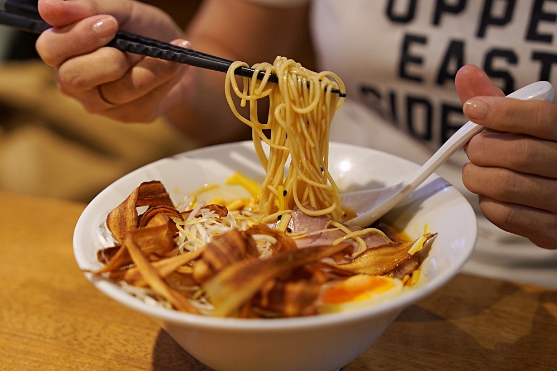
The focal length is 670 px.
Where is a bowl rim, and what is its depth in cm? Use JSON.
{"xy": [279, 321], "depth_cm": 30.1}
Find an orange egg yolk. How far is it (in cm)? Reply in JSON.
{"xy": [356, 288], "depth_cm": 34.9}
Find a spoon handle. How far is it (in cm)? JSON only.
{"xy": [471, 131], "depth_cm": 41.5}
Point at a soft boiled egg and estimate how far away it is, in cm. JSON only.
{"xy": [357, 293], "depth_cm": 34.5}
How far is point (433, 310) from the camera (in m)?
0.47
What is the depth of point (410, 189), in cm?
44.7
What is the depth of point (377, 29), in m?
0.60
